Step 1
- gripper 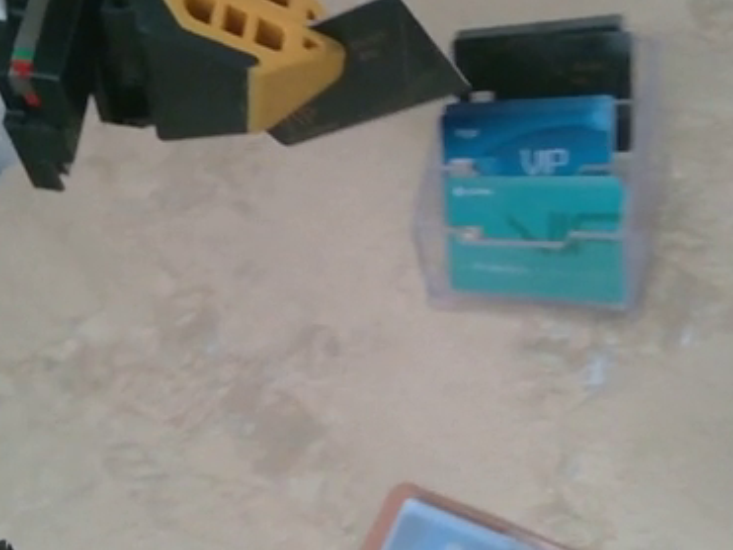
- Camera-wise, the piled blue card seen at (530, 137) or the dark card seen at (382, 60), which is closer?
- The dark card.
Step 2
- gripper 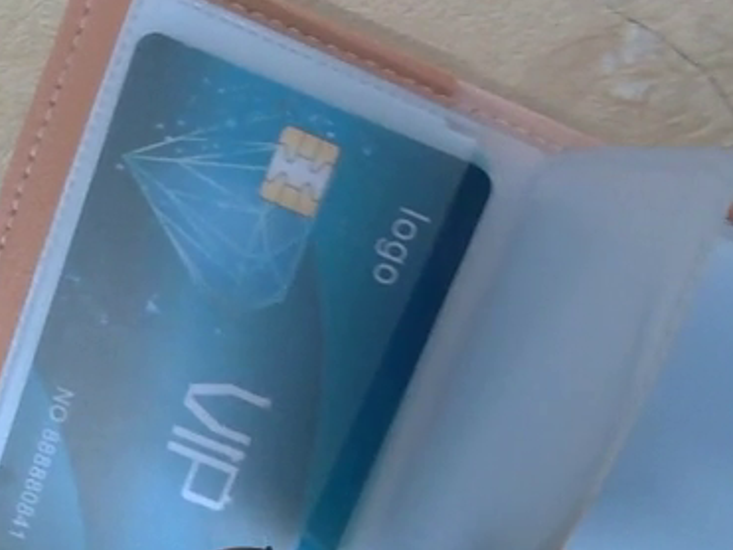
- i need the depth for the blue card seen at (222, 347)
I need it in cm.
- 12.2 cm.
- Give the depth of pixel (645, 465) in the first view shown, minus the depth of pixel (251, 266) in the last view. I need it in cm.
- 19.7 cm.
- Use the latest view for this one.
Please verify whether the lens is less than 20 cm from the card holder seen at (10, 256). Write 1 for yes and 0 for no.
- 1
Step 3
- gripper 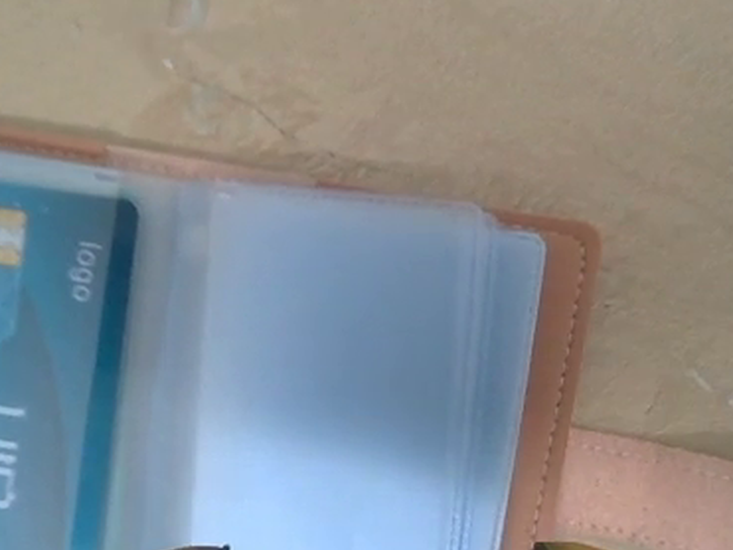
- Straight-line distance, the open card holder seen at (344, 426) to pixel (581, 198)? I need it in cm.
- 6.6 cm.
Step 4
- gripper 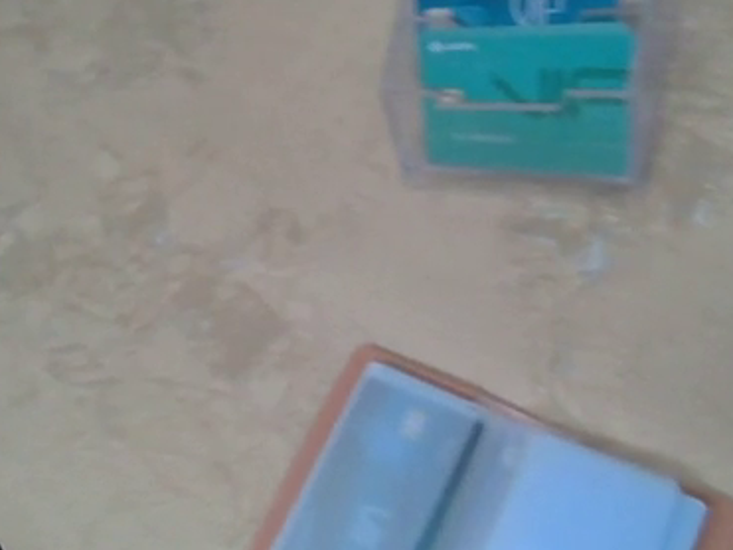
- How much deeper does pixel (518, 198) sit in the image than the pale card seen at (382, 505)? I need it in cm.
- 4.5 cm.
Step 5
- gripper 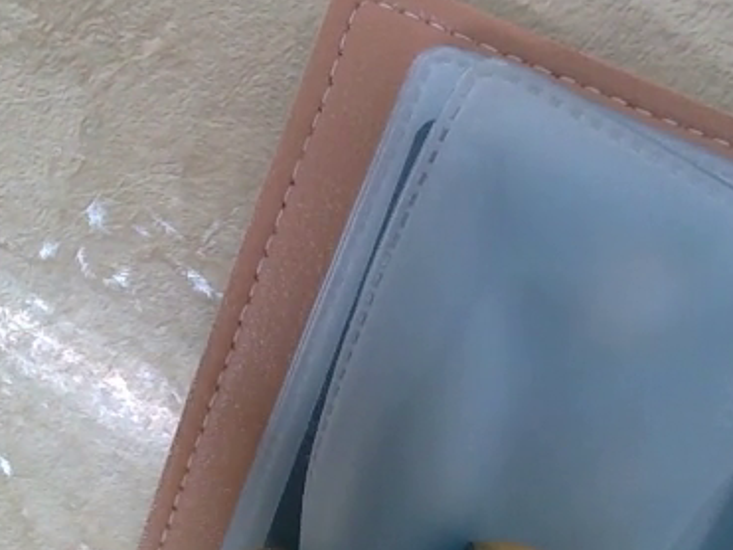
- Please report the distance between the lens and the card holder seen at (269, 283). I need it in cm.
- 9.8 cm.
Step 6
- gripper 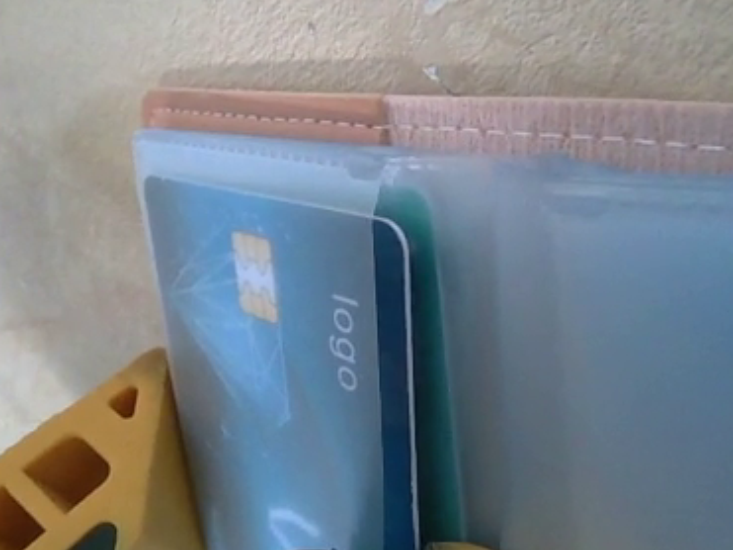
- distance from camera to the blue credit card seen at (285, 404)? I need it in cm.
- 10.1 cm.
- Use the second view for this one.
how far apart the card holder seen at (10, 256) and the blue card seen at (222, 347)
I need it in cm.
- 3.9 cm.
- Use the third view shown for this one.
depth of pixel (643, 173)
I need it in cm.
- 15.8 cm.
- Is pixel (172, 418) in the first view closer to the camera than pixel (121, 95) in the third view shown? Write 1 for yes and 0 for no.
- 0
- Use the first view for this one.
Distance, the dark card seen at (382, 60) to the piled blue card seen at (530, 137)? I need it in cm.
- 12.8 cm.
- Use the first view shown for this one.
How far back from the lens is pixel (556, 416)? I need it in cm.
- 34.6 cm.
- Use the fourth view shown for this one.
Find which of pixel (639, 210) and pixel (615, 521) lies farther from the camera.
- Pixel (639, 210).
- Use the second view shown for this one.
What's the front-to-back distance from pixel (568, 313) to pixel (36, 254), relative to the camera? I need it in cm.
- 3.3 cm.
